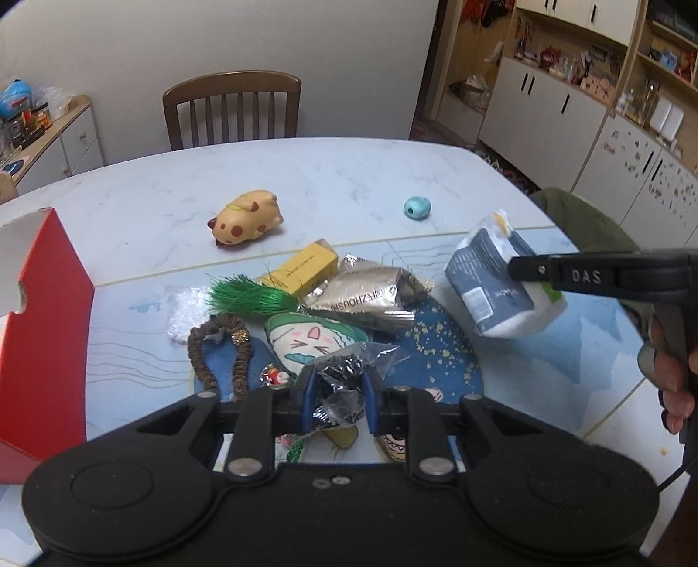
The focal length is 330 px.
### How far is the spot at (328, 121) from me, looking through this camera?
Roughly 1126 mm.

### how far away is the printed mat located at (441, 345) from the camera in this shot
Roughly 280 mm.

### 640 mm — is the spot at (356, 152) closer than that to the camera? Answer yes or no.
yes

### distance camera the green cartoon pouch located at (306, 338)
Its depth is about 220 mm.

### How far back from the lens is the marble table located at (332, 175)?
Roughly 448 mm.

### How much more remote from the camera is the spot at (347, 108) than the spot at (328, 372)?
About 959 mm.

